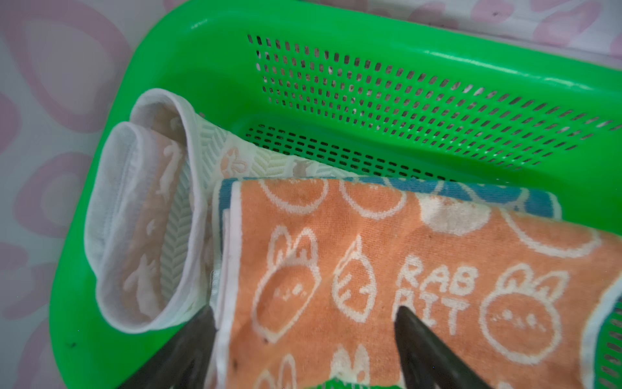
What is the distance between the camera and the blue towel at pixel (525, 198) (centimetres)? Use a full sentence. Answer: In camera coordinates, the blue towel at pixel (525, 198) has a depth of 16.3cm.
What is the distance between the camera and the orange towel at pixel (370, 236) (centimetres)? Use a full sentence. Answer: In camera coordinates, the orange towel at pixel (370, 236) has a depth of 16.1cm.
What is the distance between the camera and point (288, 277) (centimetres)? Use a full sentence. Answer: In camera coordinates, point (288, 277) has a depth of 15.7cm.
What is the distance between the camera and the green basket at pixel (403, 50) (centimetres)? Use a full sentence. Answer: In camera coordinates, the green basket at pixel (403, 50) has a depth of 13.3cm.
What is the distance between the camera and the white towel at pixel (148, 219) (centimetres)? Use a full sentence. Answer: In camera coordinates, the white towel at pixel (148, 219) has a depth of 14.0cm.
